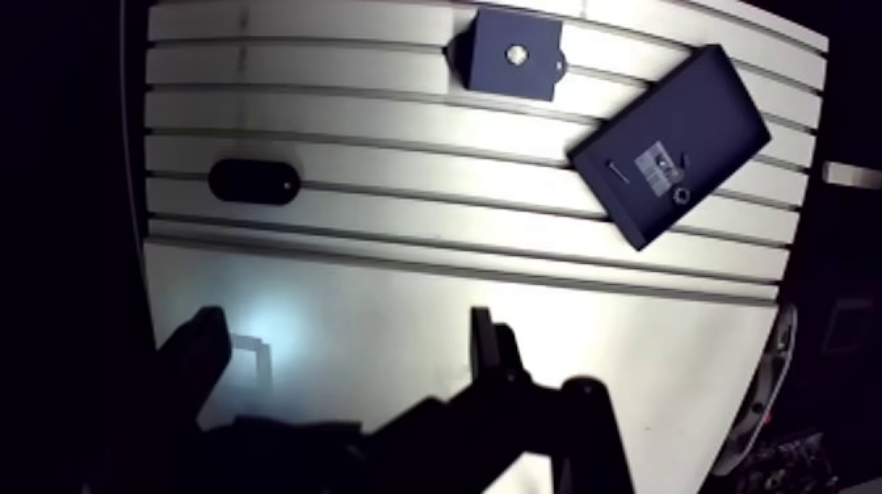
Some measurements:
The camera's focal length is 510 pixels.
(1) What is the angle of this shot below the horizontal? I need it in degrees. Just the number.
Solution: 74
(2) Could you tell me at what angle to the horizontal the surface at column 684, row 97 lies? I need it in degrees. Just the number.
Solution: 2
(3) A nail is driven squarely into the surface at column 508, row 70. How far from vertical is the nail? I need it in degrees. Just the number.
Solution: 2
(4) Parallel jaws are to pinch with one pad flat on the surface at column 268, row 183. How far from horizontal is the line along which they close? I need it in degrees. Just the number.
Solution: 71
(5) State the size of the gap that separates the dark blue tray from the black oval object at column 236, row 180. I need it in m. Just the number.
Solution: 0.276
